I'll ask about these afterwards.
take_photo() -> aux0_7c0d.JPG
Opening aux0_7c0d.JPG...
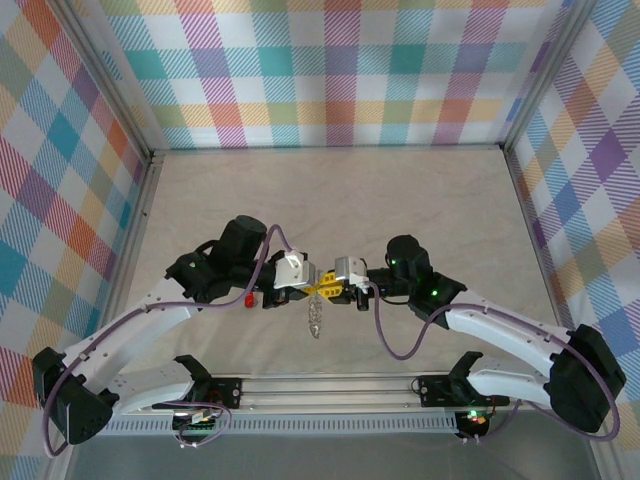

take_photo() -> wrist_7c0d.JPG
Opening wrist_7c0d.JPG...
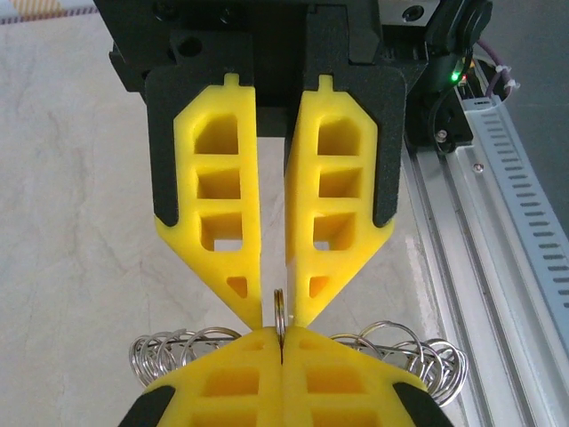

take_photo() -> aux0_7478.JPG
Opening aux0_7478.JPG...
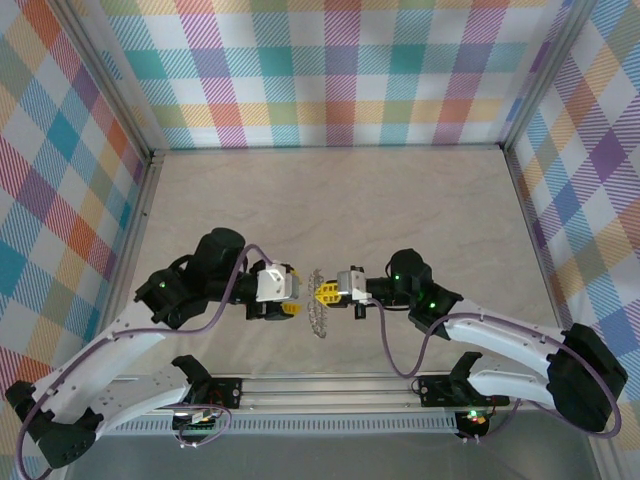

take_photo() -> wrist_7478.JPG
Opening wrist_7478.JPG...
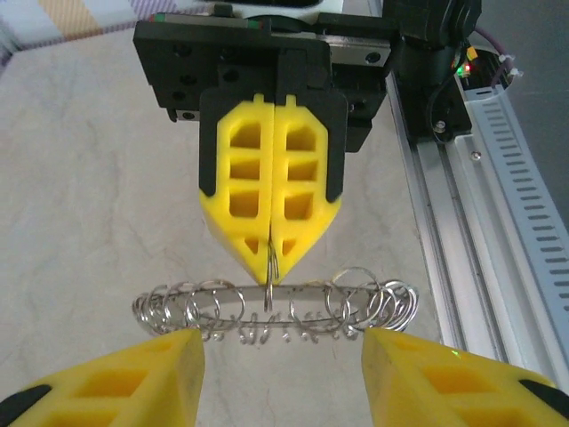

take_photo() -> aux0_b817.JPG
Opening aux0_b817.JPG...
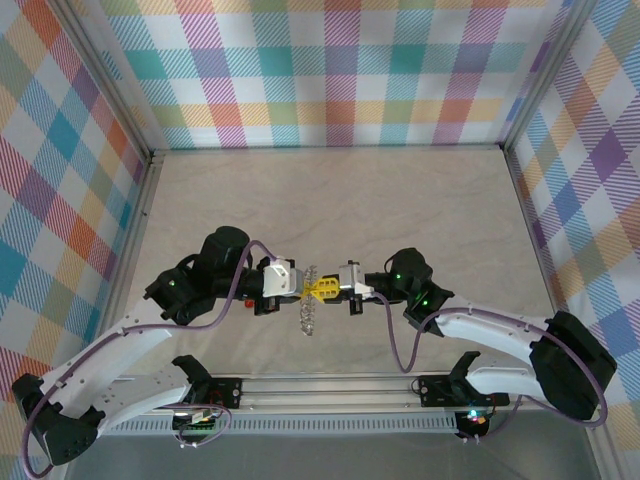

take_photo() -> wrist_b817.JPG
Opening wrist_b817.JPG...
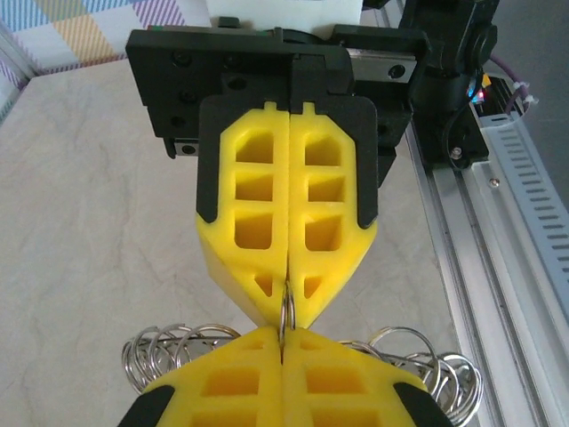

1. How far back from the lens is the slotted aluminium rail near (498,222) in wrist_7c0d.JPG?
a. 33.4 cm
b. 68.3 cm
a. 33.4 cm
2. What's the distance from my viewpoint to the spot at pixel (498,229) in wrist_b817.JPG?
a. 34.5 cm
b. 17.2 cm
a. 34.5 cm
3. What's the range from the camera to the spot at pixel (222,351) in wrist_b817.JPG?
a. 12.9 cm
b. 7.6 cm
b. 7.6 cm
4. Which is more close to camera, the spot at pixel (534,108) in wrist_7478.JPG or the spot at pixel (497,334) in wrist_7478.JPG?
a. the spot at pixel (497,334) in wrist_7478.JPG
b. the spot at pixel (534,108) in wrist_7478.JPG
a. the spot at pixel (497,334) in wrist_7478.JPG
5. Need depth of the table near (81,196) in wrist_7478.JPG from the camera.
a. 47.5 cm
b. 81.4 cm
a. 47.5 cm
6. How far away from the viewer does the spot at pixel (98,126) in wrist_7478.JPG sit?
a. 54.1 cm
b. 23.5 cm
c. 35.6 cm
a. 54.1 cm
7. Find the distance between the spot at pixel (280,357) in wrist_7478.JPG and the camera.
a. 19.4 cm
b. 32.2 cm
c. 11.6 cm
b. 32.2 cm
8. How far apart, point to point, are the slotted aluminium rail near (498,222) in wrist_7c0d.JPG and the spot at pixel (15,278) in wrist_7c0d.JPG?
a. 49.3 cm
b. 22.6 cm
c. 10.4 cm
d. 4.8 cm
a. 49.3 cm
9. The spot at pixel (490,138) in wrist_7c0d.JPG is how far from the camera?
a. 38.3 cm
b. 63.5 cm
a. 38.3 cm
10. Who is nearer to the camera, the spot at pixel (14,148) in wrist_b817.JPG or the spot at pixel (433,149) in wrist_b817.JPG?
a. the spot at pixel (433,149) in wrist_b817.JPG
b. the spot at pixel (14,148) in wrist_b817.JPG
a. the spot at pixel (433,149) in wrist_b817.JPG
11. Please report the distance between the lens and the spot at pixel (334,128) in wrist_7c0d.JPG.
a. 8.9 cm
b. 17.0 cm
a. 8.9 cm
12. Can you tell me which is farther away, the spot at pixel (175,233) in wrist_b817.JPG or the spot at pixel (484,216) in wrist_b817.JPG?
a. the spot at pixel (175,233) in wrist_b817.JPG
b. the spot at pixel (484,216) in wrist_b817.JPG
a. the spot at pixel (175,233) in wrist_b817.JPG
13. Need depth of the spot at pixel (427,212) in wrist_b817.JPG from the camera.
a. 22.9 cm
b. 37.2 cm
b. 37.2 cm
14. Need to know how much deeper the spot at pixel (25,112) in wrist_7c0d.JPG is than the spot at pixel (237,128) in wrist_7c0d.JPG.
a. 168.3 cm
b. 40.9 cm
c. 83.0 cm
b. 40.9 cm
